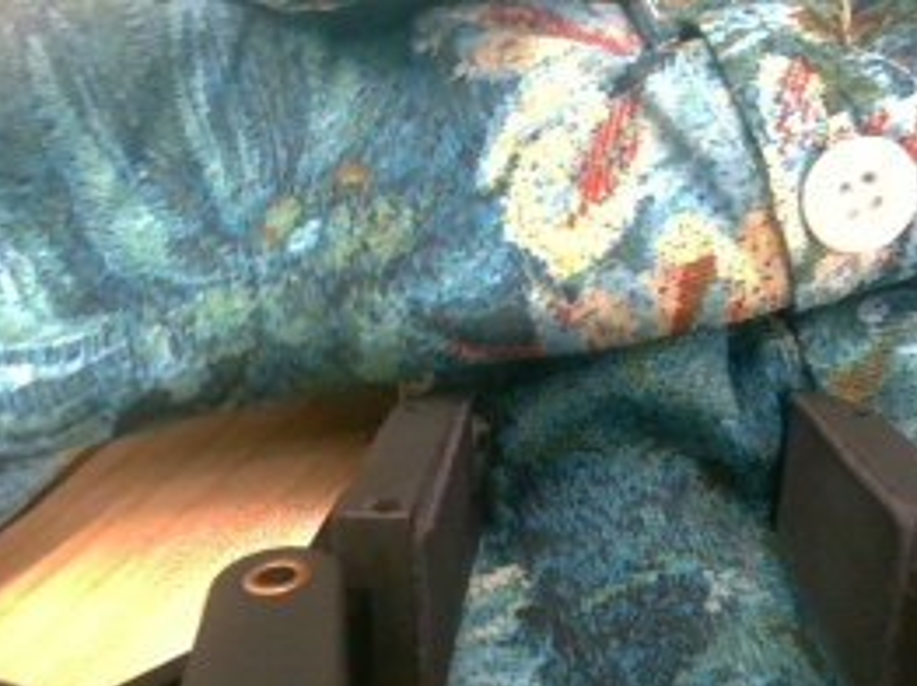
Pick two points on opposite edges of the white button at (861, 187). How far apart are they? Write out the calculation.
Actual size ≈ 1.5 cm
Opposite edges: (861, 138), (861, 253)
Size in the image = 253 - 138 = 115 px
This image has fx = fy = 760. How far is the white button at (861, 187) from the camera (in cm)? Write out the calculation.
Depth = focal length * actual size / size in the image = 760 * 1.5 / 115 = 9.9 cm
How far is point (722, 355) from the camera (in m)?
0.101
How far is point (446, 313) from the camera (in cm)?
9.8
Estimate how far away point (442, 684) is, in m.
0.079
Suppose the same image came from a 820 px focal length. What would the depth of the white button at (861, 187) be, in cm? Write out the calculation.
Depth = focal length * actual size / size in the image = 820 * 1.5 / 115 = 10.7 cm
